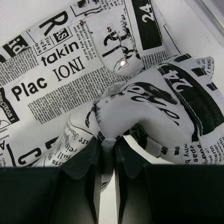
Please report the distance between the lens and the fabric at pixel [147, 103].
It's about 130 mm away.

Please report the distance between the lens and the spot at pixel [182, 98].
It's about 145 mm away.

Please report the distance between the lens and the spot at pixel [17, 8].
It's about 252 mm away.

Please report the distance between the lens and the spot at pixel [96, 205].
It's about 90 mm away.

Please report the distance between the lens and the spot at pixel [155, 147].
It's about 145 mm away.

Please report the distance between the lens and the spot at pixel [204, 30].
It's about 268 mm away.

